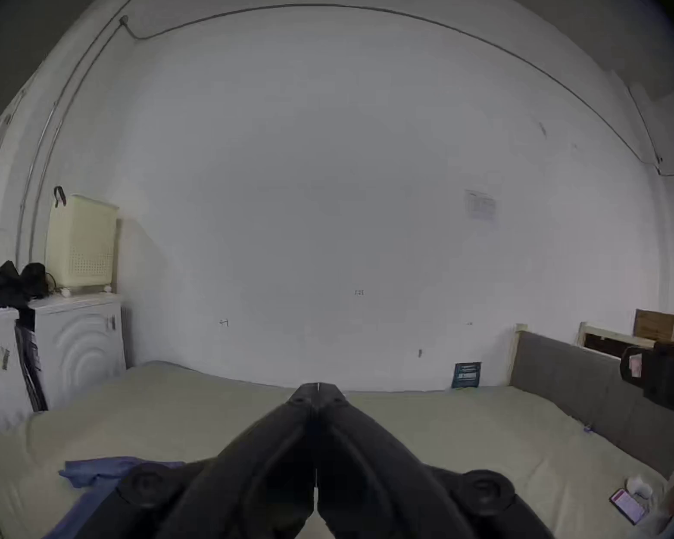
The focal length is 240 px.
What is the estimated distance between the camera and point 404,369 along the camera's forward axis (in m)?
1.118

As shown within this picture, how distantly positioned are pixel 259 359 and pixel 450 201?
1247mm

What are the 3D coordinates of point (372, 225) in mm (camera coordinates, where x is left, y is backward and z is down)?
(-168, -1135, -209)

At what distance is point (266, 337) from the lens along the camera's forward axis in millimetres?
1094

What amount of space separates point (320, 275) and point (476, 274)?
0.803 meters

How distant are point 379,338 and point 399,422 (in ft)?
1.361

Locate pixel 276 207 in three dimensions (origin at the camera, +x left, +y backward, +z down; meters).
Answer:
(0.287, -1.118, -0.296)

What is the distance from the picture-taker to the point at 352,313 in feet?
3.670

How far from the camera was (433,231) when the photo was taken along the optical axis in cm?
114.7

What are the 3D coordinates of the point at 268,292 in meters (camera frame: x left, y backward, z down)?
(0.320, -1.104, 0.107)

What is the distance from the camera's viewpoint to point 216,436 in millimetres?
564

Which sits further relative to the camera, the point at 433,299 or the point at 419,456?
the point at 433,299

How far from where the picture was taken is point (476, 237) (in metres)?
1.157

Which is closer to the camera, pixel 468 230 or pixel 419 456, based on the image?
pixel 419 456

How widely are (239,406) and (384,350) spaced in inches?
27.50

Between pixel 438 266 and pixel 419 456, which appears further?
pixel 438 266

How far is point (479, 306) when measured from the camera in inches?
45.18

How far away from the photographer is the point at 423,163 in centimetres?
115.1

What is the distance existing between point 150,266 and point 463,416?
1685mm

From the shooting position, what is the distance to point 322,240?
1.124 metres

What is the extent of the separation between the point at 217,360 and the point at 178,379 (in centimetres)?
23.1
